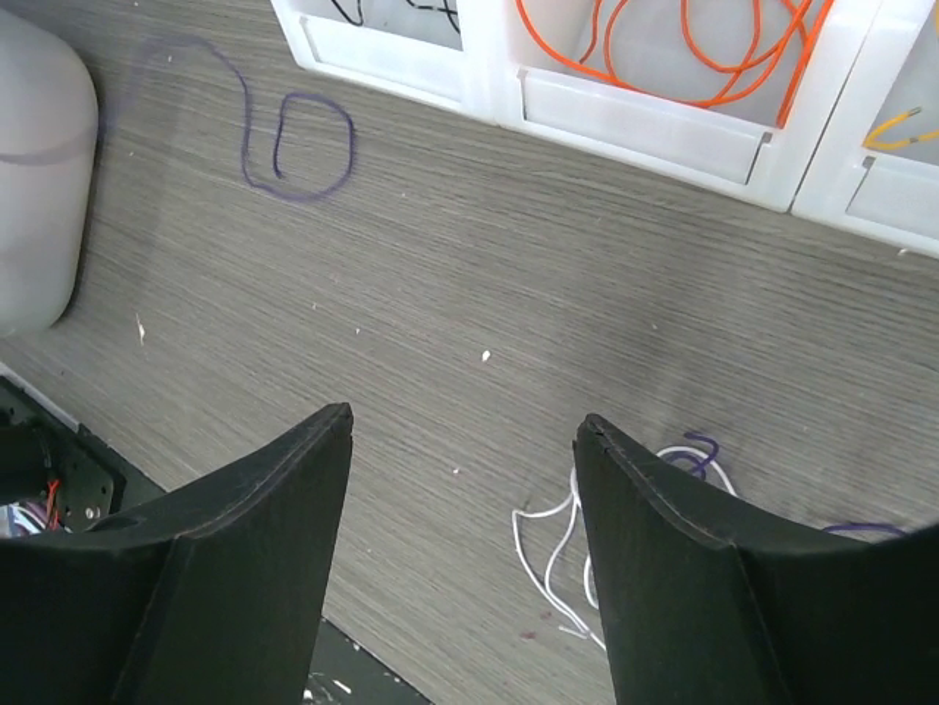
Prompt: How far do I need to slide sideways to line up with the divided bin @ <875, 191>? (Unit: centimetres) Roughly is fine. Reply in plain English.
Response: The left/right displacement of the divided bin @ <875, 191> relative to the tool tip is 13 cm right.

Prompt: How far back from the lens is the divided bin @ <875, 191>? (Unit: centimetres) Roughly is fine. Reply in plain English.
Response: From the lens, the divided bin @ <875, 191> is about 17 cm away.

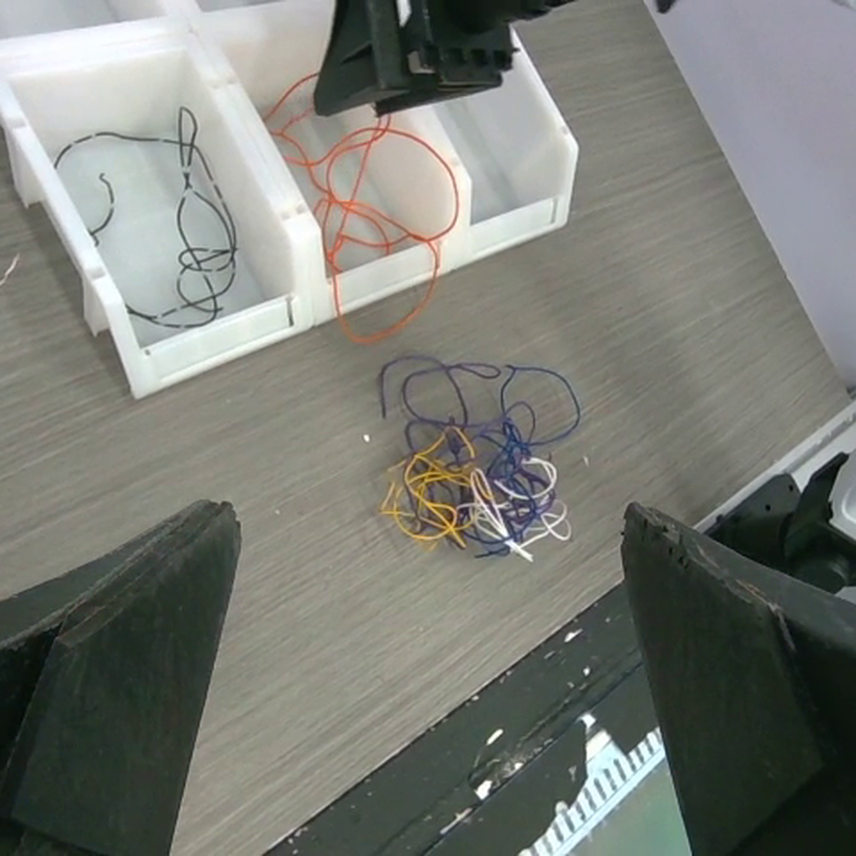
Prompt: How far do I need to slide sideways to line up with the divided bin @ <202, 271>? (Unit: centimetres) Roughly is fine. Reply in plain English.
Response: The left/right displacement of the divided bin @ <202, 271> relative to the tool tip is 15 cm left.

Prompt: How far back from the lens is the divided bin @ <202, 271>? (Unit: centimetres) Roughly is fine. Reply in plain English.
Response: From the lens, the divided bin @ <202, 271> is about 46 cm away.

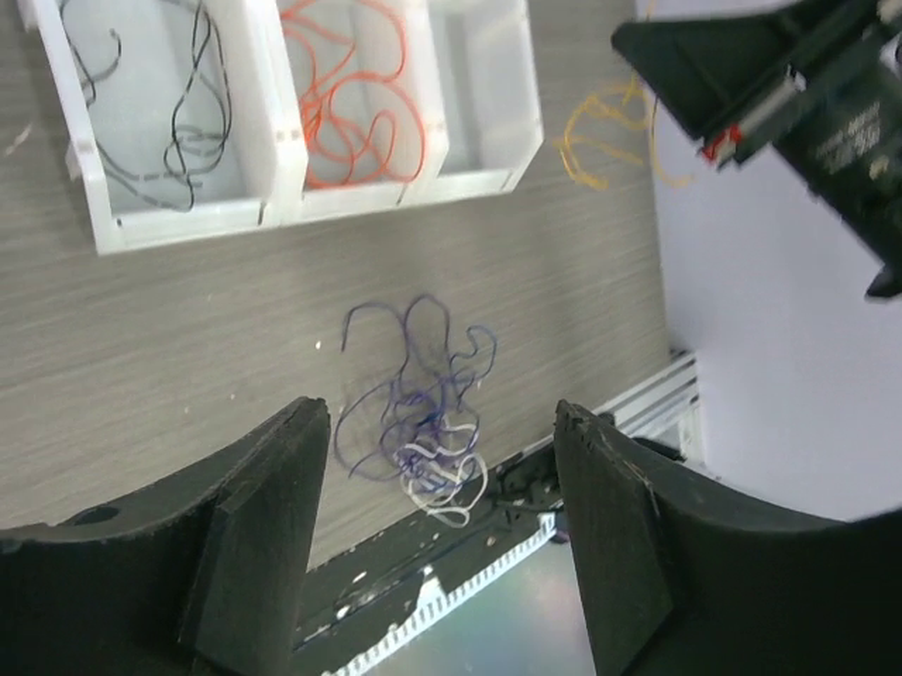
Prompt: How far do I need to slide sideways to line up with the divided bin @ <261, 148>? (Unit: centimetres) Roughly is fine. Reply in plain English.
Response: The left/right displacement of the divided bin @ <261, 148> relative to the tool tip is 13 cm left.

Prompt: How far back from the lens is the divided bin @ <261, 148>? (Unit: centimetres) Roughly is fine. Reply in plain English.
Response: From the lens, the divided bin @ <261, 148> is about 38 cm away.

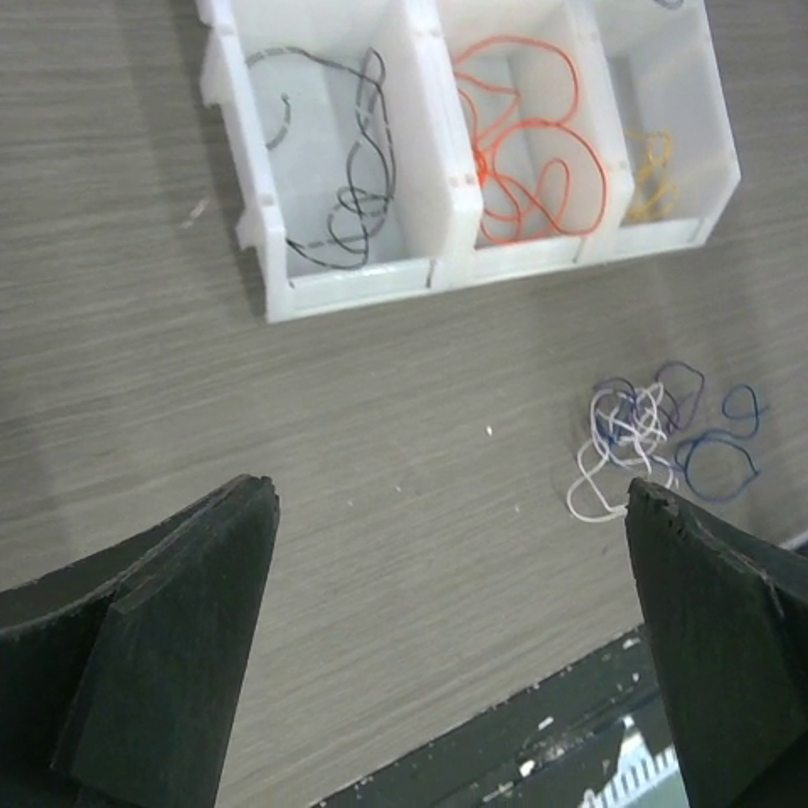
Prompt: How far back from the lens is the divided bin @ <426, 147>? (Unit: centimetres) Roughly is fine. Reply in plain English.
Response: From the lens, the divided bin @ <426, 147> is about 40 cm away.

